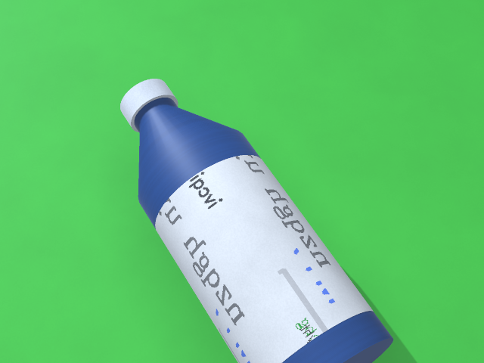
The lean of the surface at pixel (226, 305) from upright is 35°.
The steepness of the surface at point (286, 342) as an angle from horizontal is 28°.
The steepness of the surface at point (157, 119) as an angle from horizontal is 32°.
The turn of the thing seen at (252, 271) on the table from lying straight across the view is 58°.
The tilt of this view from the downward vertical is 29°.
